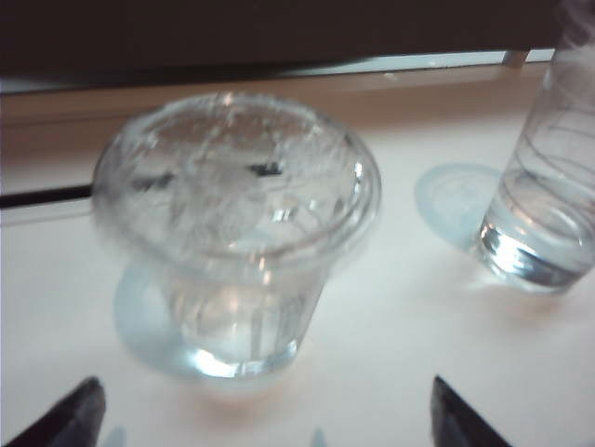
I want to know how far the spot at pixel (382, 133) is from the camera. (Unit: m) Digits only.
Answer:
0.369
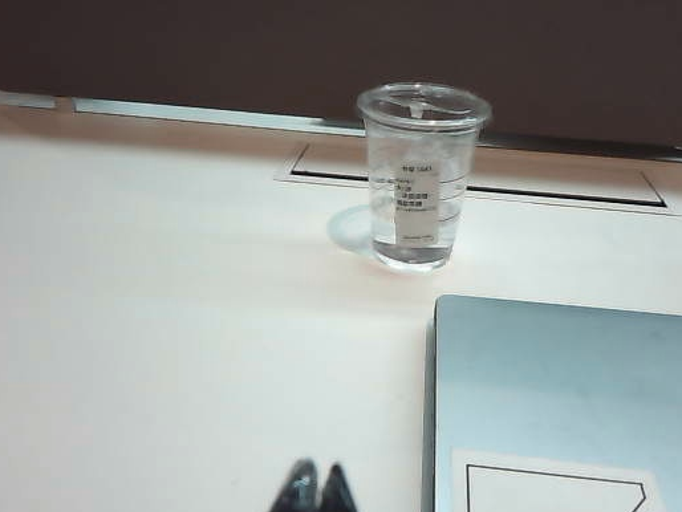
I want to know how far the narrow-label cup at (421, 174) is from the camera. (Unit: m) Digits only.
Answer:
0.411
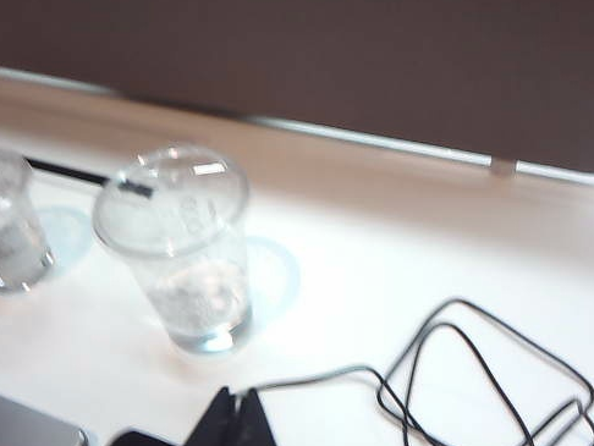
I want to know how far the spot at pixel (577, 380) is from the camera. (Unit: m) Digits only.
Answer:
0.392
